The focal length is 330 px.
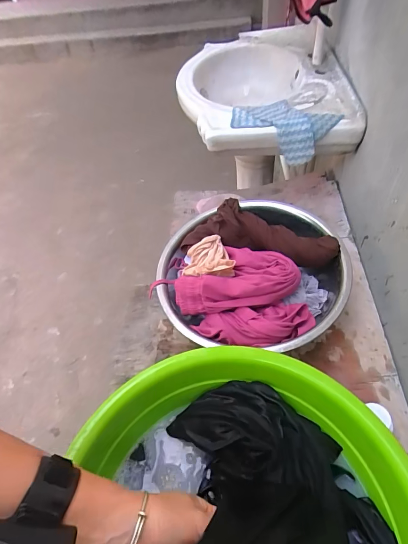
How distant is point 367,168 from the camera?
69.3 cm

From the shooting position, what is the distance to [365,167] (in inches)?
27.42

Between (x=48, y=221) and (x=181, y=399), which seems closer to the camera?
(x=181, y=399)

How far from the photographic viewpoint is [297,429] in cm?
42.2

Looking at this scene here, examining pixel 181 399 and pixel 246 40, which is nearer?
pixel 181 399

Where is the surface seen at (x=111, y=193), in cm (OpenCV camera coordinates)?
(-55.9, -47.4, 200.0)

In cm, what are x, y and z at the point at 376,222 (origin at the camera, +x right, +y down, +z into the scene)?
(33.7, -9.6, 64.5)

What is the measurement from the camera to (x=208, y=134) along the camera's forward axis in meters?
0.709

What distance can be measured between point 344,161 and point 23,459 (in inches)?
32.89

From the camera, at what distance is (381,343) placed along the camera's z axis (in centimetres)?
60.8

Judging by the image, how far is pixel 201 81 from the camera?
1.006 m

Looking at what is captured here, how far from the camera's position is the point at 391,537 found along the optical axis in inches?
14.38

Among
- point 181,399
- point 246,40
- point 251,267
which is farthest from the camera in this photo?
point 246,40

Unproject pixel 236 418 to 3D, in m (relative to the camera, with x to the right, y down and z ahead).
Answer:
(0.044, 0.194, 0.440)

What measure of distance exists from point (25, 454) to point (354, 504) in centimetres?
37.4

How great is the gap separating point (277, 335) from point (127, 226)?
49.90 inches

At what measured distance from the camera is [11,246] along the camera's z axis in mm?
1749

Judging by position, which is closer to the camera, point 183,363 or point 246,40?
point 183,363

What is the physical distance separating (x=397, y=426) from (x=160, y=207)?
163.3 centimetres

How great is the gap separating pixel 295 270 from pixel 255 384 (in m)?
0.224

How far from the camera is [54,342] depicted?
1331mm

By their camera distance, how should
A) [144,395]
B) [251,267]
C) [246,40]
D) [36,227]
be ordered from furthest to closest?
[36,227] → [246,40] → [251,267] → [144,395]

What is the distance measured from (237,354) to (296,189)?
0.568 m
